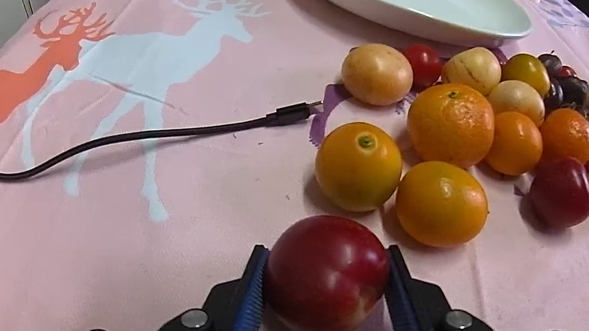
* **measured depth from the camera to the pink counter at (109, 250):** 4.7 inches
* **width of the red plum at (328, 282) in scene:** 1.5 inches
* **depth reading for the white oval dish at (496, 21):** 12.4 inches
